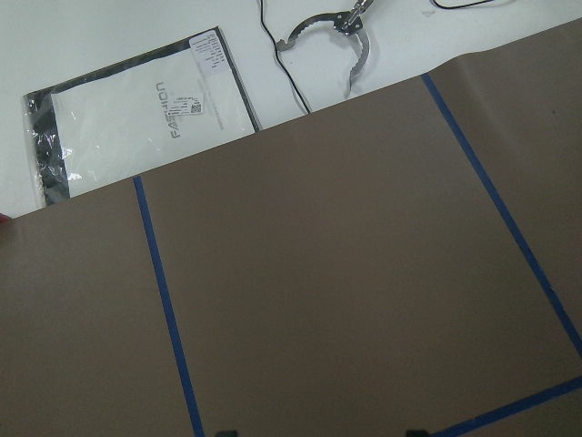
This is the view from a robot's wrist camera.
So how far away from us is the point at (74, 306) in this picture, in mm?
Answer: around 498mm
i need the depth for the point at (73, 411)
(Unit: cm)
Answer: around 45.9cm
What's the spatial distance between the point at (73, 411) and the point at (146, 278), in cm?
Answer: around 16.1cm
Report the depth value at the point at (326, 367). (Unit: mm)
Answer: around 451mm
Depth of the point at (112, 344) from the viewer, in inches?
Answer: around 18.9in
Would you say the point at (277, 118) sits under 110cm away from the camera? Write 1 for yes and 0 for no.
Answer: 1
